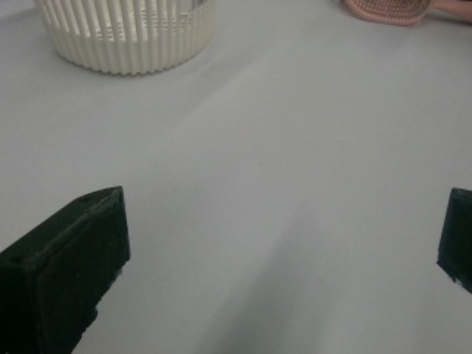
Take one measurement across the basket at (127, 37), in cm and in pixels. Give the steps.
True size ≈ 12.5 cm
Opposite edges: (50, 37), (210, 37)
Size in pixels = 210 − 50 = 160 px
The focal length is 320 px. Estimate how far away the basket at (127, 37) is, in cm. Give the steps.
Distance = focal length × true size / size in pixels = 320 × 12.5 / 160 = 25.0 cm
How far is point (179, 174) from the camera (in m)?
0.206
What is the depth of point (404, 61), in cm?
35.2
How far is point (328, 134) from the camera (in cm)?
25.3
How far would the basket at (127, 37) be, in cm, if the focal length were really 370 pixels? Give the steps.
Distance = focal length × true size / size in pixels = 370 × 12.5 / 160 = 28.9 cm
